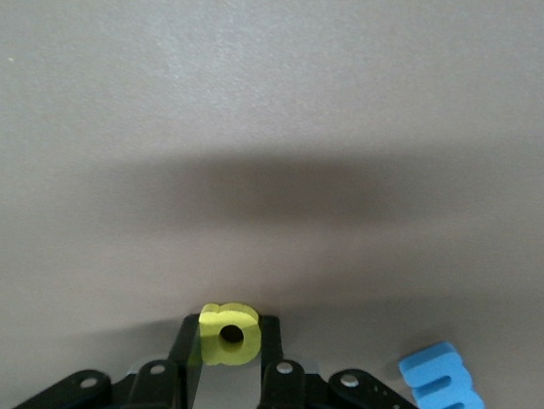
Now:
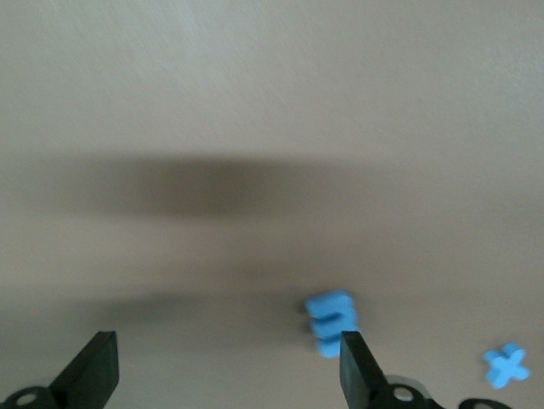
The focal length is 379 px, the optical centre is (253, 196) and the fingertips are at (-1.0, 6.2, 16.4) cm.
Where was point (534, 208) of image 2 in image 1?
out of view
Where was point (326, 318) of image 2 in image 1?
[430, 385]
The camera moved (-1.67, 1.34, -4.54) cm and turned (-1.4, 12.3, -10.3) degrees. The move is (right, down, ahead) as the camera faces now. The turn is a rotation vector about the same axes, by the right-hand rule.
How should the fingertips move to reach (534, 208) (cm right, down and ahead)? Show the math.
In image 1: out of view, so can't triangulate
Depth ~ 21.8 cm
Right of the camera ~ 16.4 cm
Down from the camera ~ 0.7 cm
Offset = (right, down, depth) - fingertips = (16.4, 0.7, 21.8) - (-1.0, 6.2, 16.4) = (17.4, -5.5, 5.4) cm
Is that point where the fingertips would close? no
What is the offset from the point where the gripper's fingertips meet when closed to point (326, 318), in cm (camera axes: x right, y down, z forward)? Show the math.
In image 1: (430, 385)
Lens distortion: small
Corrected for the turn = (430, 385) rotated by (1.4, -12.3, 10.3) degrees = (305, 382)
Parallax in y = 382 - 318 = 64 px
Pixels from centre = 382 - 196 = 186 px
Depth = (focal length * move down - pixels from centre * move ahead) / parallax = (379 * 1.34 - 186 * (-4.54)) / 64 = (507.86 - (-844.44)) / 64 = 1352.3 / 64 = 21.1 cm
Right of the camera = (x - centre x) * depth / focal length = (326 - 253) * 21.1 / 379 = 4.1 cm
Down from the camera = (y - centre y) * depth / focal length = (318 - 196) * 21.1 / 379 = 6.8 cm
Offset = (right, down, depth) - fingertips = (4.1, 6.8, 21.1) - (-1.0, 6.2, 16.4) = (5.1, 0.6, 4.7) cm
Is that point where the fingertips would close? no
